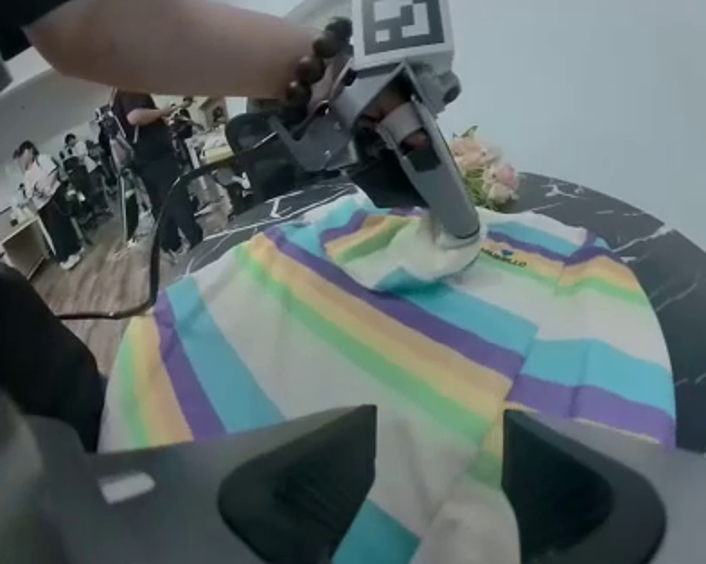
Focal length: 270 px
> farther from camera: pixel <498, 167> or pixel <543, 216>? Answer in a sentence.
Given pixel <498, 167> and pixel <543, 216>, the farther one from the lens is pixel <498, 167>.
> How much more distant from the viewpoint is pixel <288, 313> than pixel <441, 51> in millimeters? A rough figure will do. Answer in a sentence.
The depth offset of pixel <288, 313> relative to pixel <441, 51> is 130 millimetres.
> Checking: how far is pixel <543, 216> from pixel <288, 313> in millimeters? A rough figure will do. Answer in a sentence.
Pixel <543, 216> and pixel <288, 313> are 343 millimetres apart.
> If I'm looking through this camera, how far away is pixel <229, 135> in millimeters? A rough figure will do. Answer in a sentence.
The range from the camera to pixel <229, 135> is 847 millimetres.
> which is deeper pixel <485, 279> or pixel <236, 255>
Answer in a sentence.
Between pixel <485, 279> and pixel <236, 255>, the one lying at greater depth is pixel <236, 255>.
